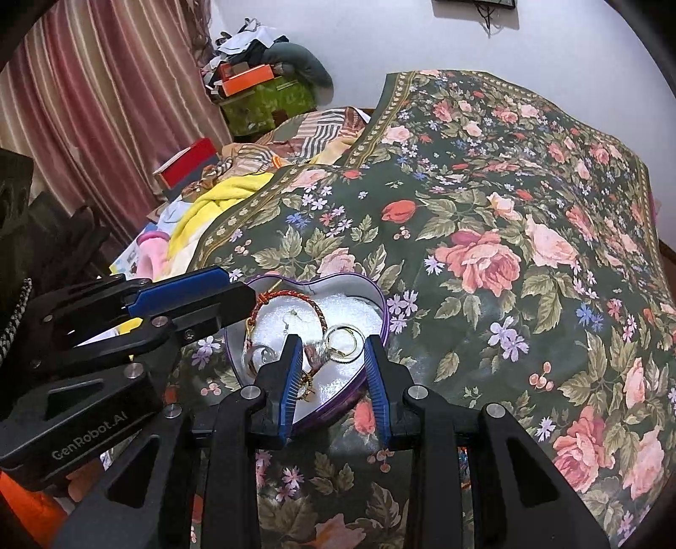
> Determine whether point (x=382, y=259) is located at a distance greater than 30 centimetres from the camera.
no
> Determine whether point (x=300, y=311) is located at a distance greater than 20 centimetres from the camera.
no
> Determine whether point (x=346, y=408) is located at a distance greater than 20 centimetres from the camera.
no
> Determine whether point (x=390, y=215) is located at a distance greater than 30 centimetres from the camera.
no
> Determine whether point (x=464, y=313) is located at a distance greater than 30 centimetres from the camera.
no
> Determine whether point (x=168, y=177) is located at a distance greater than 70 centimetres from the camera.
yes
